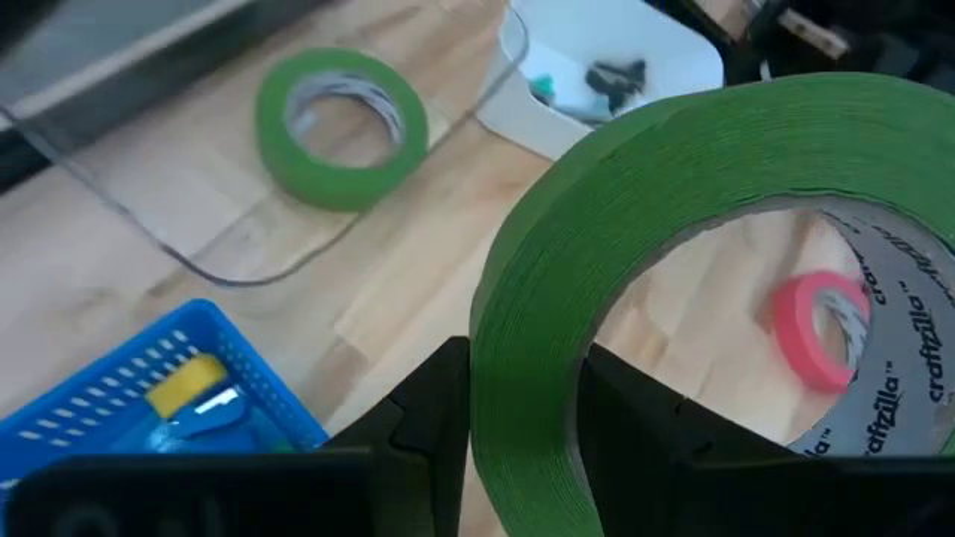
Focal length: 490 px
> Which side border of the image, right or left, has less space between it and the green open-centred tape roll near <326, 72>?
left
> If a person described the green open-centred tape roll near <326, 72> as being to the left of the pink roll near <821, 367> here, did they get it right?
yes
